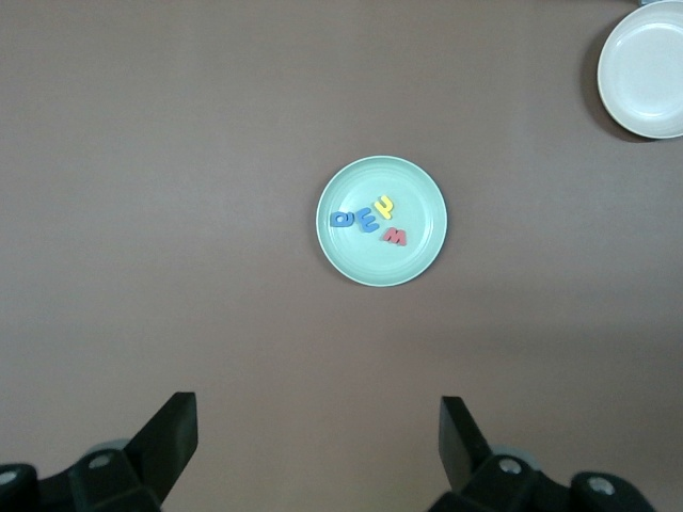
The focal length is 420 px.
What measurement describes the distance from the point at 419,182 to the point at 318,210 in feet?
0.535

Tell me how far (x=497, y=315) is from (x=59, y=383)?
0.739m

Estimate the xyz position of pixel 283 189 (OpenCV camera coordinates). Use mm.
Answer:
(-98, -114, 663)

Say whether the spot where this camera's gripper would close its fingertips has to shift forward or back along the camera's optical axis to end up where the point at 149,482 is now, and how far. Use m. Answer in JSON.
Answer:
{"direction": "back", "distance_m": 0.048}

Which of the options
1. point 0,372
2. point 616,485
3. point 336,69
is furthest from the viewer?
point 0,372

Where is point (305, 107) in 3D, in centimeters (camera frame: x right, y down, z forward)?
(-6.2, -24.3, 65.4)

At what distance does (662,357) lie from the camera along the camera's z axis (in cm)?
66.4

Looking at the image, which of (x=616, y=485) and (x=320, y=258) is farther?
(x=320, y=258)

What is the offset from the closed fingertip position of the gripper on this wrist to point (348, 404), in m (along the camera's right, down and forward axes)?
(0.016, 0.176, 0.518)

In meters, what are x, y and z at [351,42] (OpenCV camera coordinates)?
(0.011, -0.343, 0.646)

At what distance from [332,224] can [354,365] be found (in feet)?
0.763

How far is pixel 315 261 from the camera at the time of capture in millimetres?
669

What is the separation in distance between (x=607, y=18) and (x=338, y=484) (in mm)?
860

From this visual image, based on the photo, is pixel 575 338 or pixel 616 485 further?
pixel 575 338

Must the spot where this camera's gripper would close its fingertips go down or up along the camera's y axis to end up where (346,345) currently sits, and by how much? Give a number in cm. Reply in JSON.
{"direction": "down", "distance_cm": 7.6}

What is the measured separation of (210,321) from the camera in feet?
2.229

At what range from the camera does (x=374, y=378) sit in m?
0.678

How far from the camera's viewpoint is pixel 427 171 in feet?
2.148

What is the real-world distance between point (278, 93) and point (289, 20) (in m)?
0.114

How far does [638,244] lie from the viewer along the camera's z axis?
0.653 metres

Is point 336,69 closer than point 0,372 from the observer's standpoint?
Yes

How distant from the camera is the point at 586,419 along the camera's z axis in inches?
26.50

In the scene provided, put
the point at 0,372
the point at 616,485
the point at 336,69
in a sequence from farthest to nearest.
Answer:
the point at 0,372
the point at 336,69
the point at 616,485

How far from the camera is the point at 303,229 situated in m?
0.666

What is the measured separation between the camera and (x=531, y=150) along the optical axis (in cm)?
64.8

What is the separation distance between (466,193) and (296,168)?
274 millimetres

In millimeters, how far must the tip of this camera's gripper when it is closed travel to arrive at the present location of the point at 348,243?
505
